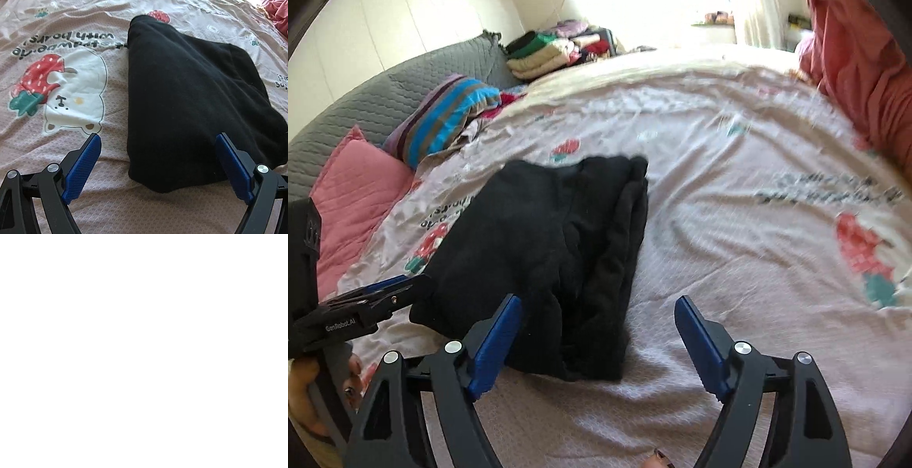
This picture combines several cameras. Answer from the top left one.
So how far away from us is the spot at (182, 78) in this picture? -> Approx. 0.153m
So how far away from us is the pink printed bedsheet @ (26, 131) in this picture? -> Approx. 0.153m
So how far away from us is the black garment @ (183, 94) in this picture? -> Approx. 0.141m
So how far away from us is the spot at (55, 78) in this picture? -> Approx. 0.195m
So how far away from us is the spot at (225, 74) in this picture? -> Approx. 0.194m
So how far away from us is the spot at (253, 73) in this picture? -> Approx. 0.195m
